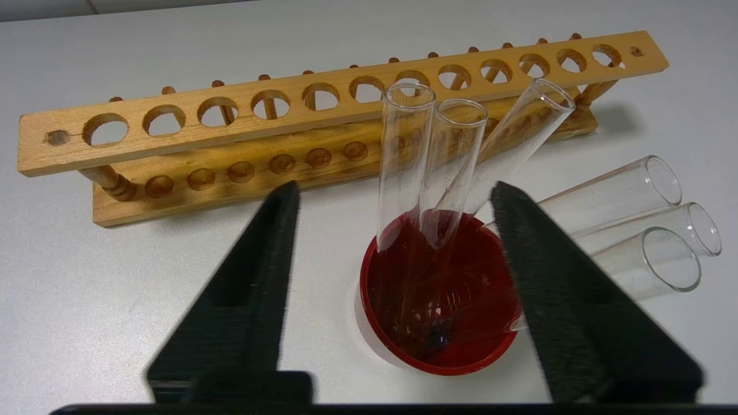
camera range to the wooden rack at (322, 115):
216 mm
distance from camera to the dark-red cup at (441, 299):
206 mm
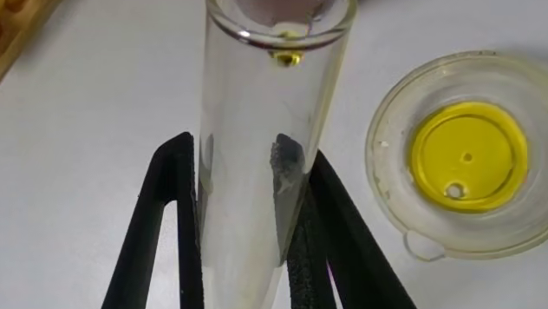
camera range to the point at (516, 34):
288 mm
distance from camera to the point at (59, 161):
346 mm
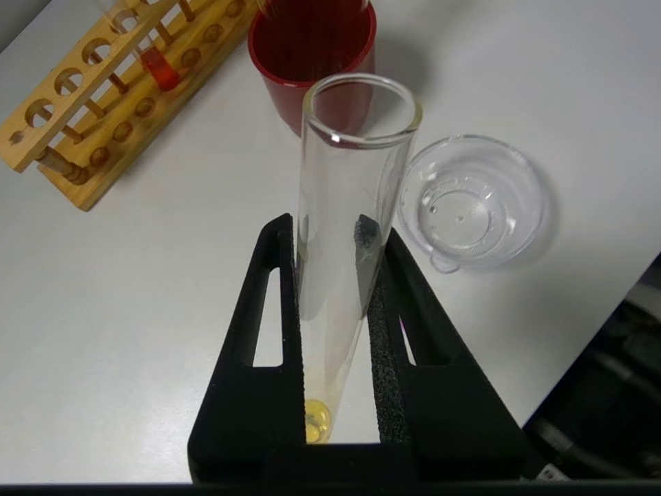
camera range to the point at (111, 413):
320 mm
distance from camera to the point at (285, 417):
73 mm
